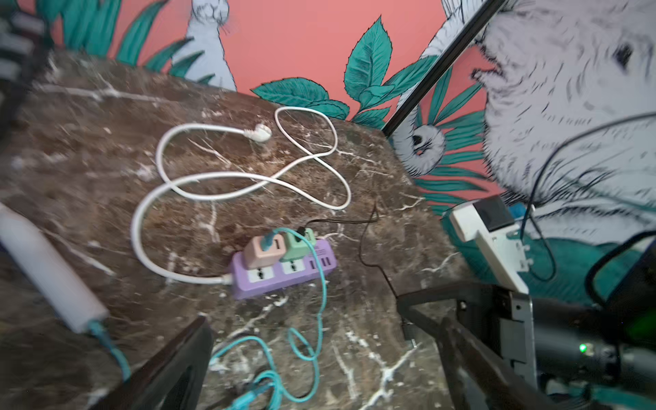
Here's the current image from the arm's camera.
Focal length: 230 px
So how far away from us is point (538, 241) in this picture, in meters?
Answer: approx. 0.577 meters
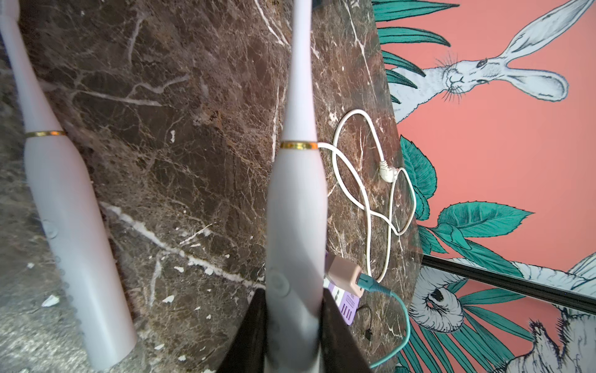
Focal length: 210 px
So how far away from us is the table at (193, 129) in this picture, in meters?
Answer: approx. 0.182 meters
